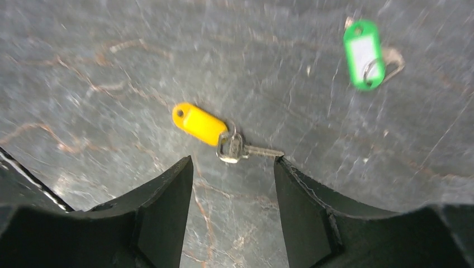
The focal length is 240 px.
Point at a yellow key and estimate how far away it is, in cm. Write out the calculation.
Location: (193, 120)
Opposite edges: (173, 109), (219, 134)
Size in pixels = √((219 − 173)² + (134 − 109)²) = 52 px
Real size ≈ 4.3 cm
Depth = focal length × real size / size in pixels = 240 × 4.3 / 52 = 19.8 cm
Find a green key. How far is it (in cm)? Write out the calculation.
Location: (361, 39)
Opposite edges: (357, 21), (371, 89)
Size in pixels = √((371 − 357)² + (89 − 21)²) = 69 px
Real size ≈ 5.0 cm
Depth = focal length × real size / size in pixels = 240 × 5.0 / 69 = 17.4 cm
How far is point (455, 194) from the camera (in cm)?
16.9
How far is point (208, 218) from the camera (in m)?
0.204
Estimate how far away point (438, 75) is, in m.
0.167
